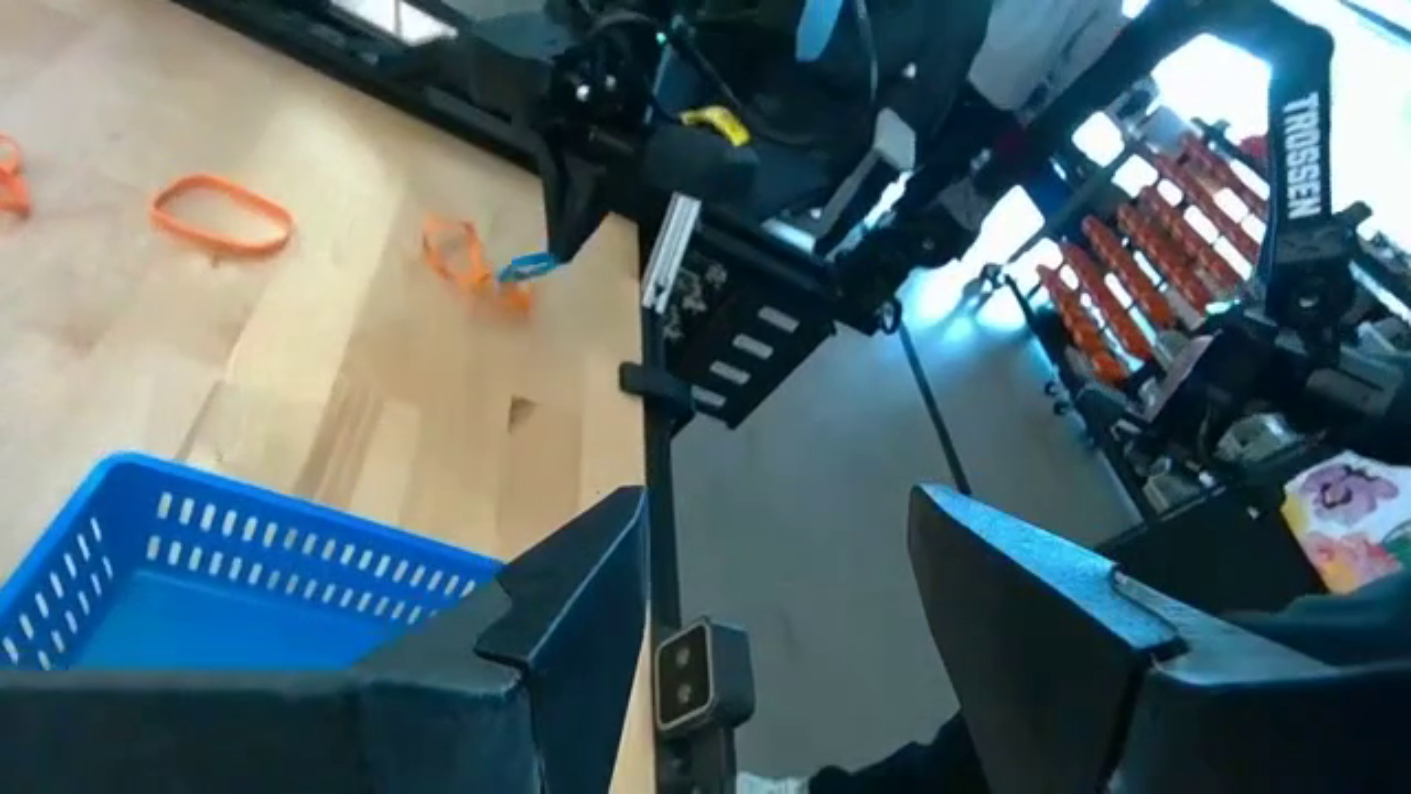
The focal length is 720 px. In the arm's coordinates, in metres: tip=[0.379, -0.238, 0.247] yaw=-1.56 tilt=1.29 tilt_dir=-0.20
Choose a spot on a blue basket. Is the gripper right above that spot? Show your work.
Blue basket: pixel (192, 572)
Where the gripper would land: below the picture
Gap right in the picture ≈ -0.094 m
Gap up in the picture ≈ 0.095 m
Picture right, in the arm's axes = (cos(yaw), sin(yaw)) = (cos(-1.56), sin(-1.56)) = (0.011, -1.000)
Picture up, in the arm's axes = (-sin(yaw), cos(yaw)) = (1.000, 0.011)
Move = gap right × picture right + gap up × picture up = -0.094 × (0.011, -1.000) + 0.095 × (1.000, 0.011) = (0.094, 0.095) m
New position = tip + move = (0.379, -0.238) + (0.094, 0.095) = (0.473, -0.143) m
Length of the move = √(0.094² + 0.095²) = 0.134 m
Lined up (within 0.02 m)? 0.134 ≥ 0.02, so no
